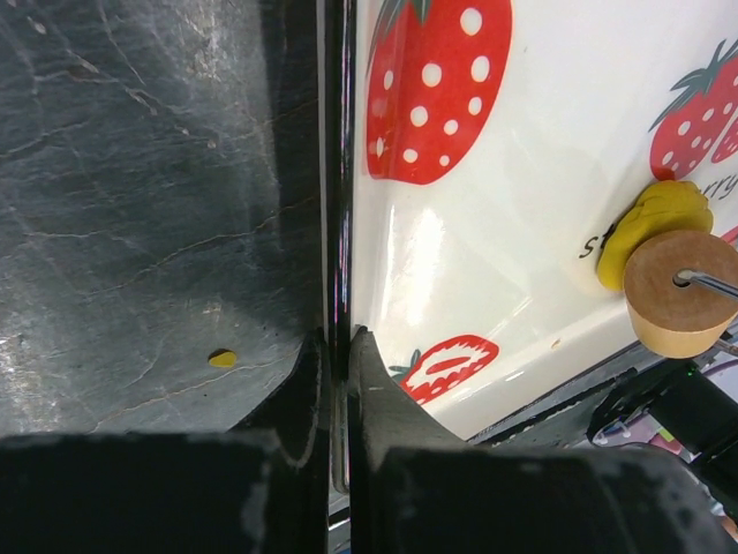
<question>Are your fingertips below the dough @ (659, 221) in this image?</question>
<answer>yes</answer>
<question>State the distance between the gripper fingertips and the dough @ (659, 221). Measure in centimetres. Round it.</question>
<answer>14</answer>
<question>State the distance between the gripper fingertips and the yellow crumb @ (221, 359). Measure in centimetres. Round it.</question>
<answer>3</answer>
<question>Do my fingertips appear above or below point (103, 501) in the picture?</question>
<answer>above</answer>
